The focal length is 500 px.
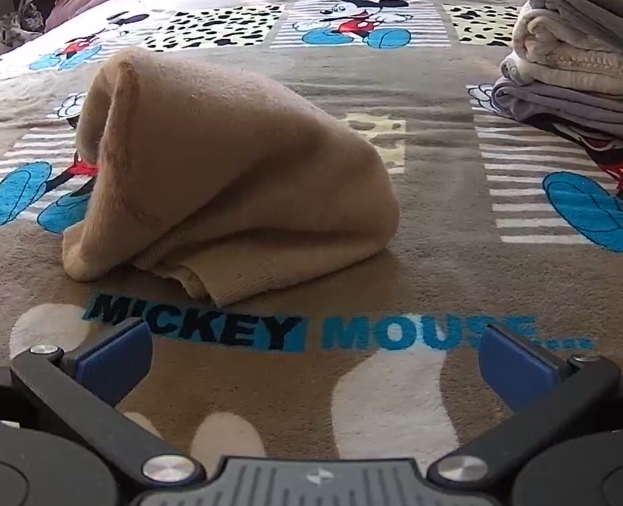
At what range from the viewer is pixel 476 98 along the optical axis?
569mm

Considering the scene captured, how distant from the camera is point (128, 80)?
0.896ft

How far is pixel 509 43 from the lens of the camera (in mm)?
715

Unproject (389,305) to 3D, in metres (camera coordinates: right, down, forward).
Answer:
(0.054, 0.036, 0.342)

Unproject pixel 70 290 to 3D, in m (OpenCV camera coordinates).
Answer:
(-0.193, 0.034, 0.370)

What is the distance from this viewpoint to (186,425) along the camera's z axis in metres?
0.287

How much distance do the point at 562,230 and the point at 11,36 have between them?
6.465ft

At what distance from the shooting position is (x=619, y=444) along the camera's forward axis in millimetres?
57

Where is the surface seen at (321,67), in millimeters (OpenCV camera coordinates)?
(13, -257, 662)

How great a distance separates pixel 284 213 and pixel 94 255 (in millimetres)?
142

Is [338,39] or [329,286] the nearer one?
[329,286]

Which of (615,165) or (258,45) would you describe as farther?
(258,45)

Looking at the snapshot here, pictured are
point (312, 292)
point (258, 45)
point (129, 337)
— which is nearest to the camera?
point (129, 337)

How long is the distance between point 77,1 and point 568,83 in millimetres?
1575

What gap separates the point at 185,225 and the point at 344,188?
0.116 meters

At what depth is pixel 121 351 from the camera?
117 millimetres

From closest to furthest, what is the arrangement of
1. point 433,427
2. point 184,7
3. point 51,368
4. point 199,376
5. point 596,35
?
point 51,368 → point 433,427 → point 199,376 → point 596,35 → point 184,7

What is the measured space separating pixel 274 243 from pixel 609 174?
0.344m

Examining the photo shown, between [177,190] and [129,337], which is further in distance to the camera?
[177,190]

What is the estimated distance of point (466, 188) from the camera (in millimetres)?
436

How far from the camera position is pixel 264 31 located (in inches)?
32.64

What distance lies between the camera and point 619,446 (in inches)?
2.22

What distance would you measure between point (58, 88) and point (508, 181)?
0.691 m
